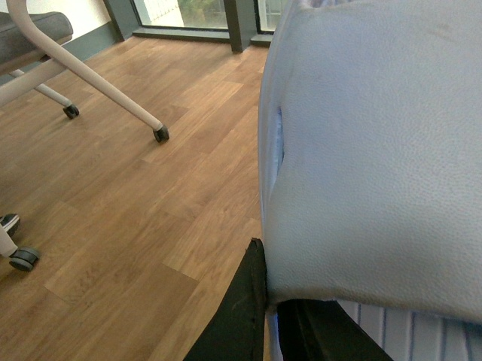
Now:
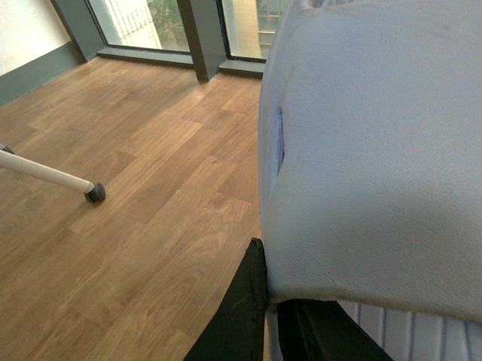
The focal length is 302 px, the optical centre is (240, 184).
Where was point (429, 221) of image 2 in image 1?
moved
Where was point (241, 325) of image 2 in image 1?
on the gripper
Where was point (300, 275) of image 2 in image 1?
on the gripper
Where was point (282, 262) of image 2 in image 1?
on the gripper
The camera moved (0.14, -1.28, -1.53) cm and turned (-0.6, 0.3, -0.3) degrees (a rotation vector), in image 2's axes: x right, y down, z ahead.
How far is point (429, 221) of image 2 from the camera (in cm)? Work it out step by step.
Match in image 1: it moved, so can't triangulate
Depth ≈ 6.2 cm
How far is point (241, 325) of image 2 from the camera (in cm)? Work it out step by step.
Match in image 1: it moves with the camera, so can't triangulate
Depth ≈ 6.3 cm
